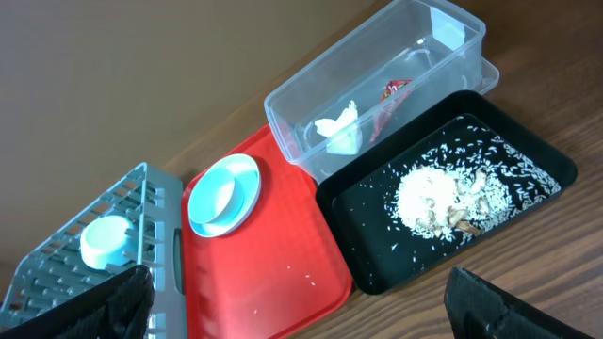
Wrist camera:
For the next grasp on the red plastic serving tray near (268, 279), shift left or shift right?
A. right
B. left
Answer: B
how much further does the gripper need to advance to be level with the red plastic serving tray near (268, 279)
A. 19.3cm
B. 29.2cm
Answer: B
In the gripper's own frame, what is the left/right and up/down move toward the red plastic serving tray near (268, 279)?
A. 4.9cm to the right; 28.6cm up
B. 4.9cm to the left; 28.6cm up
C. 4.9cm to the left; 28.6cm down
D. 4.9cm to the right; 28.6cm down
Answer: C
